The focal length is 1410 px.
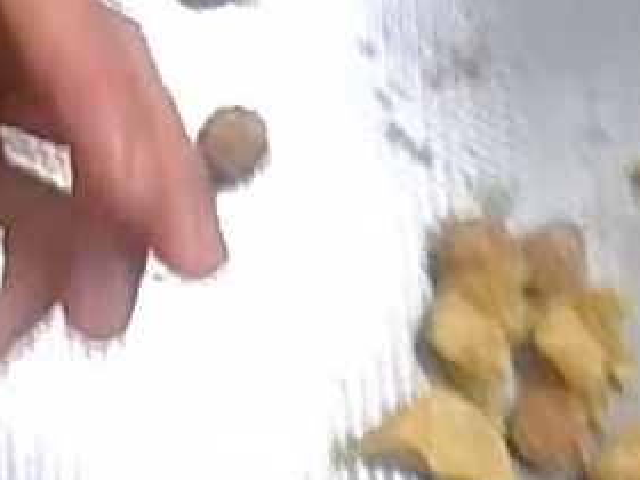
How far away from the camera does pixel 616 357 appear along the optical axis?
27.87 inches

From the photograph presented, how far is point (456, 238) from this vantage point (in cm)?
71.5

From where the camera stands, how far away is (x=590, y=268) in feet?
2.345

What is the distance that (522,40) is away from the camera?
0.740 metres

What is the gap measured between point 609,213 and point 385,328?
12.6cm

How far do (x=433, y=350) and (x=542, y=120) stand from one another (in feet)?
0.433

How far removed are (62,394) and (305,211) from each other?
15.1cm

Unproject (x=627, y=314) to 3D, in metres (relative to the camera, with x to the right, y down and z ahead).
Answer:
(0.151, 0.037, 0.710)

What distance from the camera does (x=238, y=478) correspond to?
683mm

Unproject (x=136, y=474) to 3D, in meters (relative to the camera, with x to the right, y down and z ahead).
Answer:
(-0.089, 0.113, 0.676)

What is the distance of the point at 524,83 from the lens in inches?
28.96

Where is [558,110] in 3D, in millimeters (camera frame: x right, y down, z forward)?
(122, -66, 734)

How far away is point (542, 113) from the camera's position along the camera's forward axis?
2.402ft

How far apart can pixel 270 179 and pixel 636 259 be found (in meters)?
0.187

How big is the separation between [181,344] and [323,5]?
0.186m

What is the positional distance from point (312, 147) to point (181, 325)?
11.2cm

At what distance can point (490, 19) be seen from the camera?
0.739 m

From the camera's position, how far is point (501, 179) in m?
0.720
